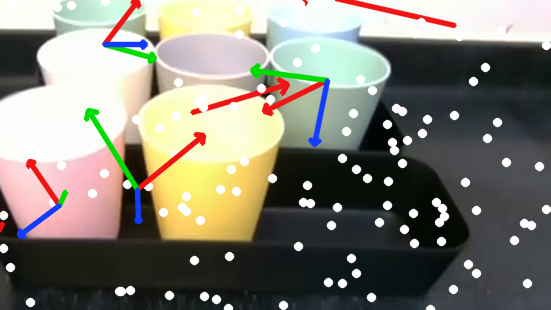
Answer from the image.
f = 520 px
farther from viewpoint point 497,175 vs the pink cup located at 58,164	point 497,175
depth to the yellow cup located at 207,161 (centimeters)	23.7
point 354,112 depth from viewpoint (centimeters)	32.8
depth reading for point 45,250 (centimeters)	24.5
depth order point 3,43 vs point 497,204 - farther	point 3,43
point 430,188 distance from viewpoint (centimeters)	32.3
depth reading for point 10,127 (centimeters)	25.7
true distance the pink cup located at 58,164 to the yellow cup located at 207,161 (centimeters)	6.9
